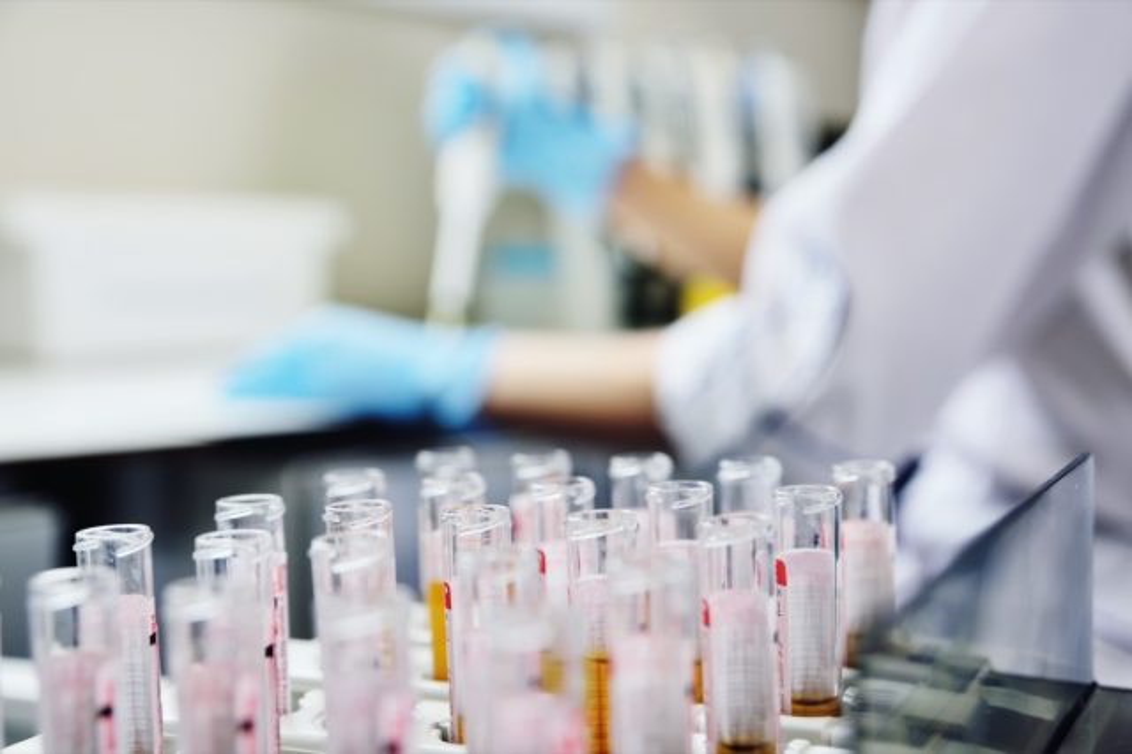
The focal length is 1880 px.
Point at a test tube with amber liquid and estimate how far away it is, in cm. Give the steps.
Location: (809, 599)
Opposite edges: (807, 485), (810, 715)
Size in the image = √((810 - 807)² + (715 - 485)²) = 230 px
Physical size ≈ 7.0 cm
Distance from the camera = focal length · physical size / size in the image = 1880 · 7.0 / 230 = 57.2 cm
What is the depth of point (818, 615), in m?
0.57
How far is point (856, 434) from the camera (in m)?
0.74
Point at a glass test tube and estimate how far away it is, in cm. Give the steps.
Location: (457, 602)
Opposite edges: (453, 738), (476, 505)
Size in the image = √((476 - 453)² + (738 - 505)²) = 234 px
Physical size ≈ 7.1 cm
Distance from the camera = focal length · physical size / size in the image = 1880 · 7.1 / 234 = 57.0 cm
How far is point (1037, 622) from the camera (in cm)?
57.1
